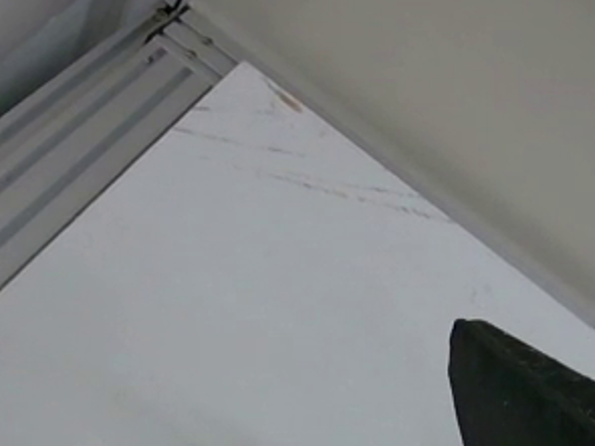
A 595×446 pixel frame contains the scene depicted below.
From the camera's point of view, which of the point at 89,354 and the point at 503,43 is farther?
the point at 503,43

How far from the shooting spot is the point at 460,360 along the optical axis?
0.146 metres

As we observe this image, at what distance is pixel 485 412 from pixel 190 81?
61.0 centimetres

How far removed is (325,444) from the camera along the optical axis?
1.799ft

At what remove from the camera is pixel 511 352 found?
0.122 meters

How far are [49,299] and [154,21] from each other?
337 millimetres

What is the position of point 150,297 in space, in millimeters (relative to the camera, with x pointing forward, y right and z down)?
(551, -104, 53)

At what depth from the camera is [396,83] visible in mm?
723

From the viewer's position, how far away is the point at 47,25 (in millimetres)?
738

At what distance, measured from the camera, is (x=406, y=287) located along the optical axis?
67.0 cm

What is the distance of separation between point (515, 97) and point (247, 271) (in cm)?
27.4

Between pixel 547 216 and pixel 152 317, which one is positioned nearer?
pixel 152 317

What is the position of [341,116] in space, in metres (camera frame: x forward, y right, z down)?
(0.755, 0.041, -0.100)

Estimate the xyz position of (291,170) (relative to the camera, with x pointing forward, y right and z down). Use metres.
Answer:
(0.687, -0.006, -0.045)

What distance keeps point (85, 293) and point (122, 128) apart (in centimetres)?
17.1

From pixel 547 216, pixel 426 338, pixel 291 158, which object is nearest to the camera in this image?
pixel 426 338

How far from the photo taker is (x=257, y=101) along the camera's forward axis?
0.716m

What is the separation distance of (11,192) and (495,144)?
41.6 cm

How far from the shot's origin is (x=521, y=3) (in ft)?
2.065

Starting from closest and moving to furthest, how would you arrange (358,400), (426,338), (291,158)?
(358,400), (426,338), (291,158)

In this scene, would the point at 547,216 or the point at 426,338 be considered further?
the point at 547,216

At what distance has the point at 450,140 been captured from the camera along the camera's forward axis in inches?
28.91

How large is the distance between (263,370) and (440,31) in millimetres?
321
